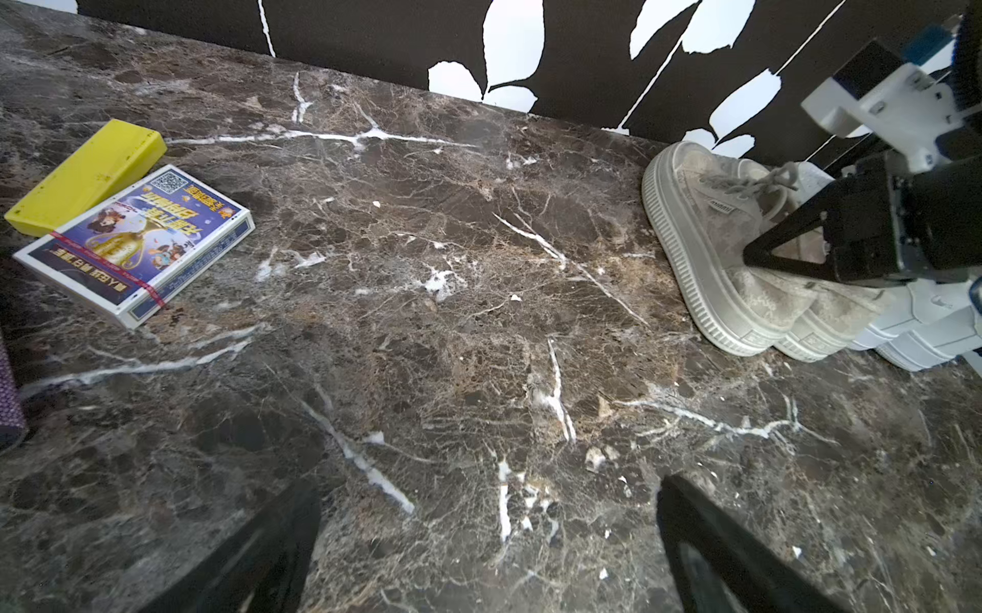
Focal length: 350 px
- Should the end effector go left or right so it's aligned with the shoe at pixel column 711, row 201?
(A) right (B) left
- (A)
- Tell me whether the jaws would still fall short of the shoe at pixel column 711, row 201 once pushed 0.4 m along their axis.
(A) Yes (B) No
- (B)
